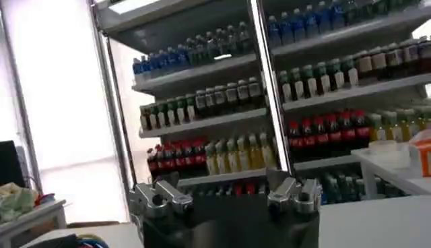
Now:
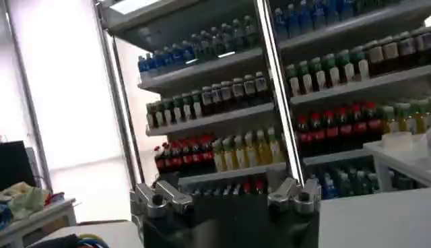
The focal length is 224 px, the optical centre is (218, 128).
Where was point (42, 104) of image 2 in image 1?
[34, 103]
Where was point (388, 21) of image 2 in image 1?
[378, 32]
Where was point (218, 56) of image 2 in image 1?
[213, 61]
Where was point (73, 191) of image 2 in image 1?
[63, 191]
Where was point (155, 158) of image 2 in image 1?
[148, 160]
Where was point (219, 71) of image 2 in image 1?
[214, 76]
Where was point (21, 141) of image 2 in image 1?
[11, 141]
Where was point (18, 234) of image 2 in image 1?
[6, 236]
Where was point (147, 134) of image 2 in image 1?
[140, 136]
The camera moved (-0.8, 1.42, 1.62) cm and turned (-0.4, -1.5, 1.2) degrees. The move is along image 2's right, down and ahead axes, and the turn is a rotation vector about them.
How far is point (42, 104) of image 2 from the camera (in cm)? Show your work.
In image 1: (34, 103)
Lens distortion: small
Without the rotation = (34, 103) rotated by (0.4, 1.5, -1.2) degrees = (43, 106)
Shift in y = 106 - 104 = 2 px, too small to triangulate
Depth: about 265.3 cm
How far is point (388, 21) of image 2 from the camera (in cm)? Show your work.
In image 1: (378, 32)
Lens distortion: small
Without the rotation = (378, 32) rotated by (0.4, 1.5, -1.2) degrees = (385, 25)
Shift in y = 25 - 21 = 4 px, too small to triangulate
Depth: about 125.9 cm
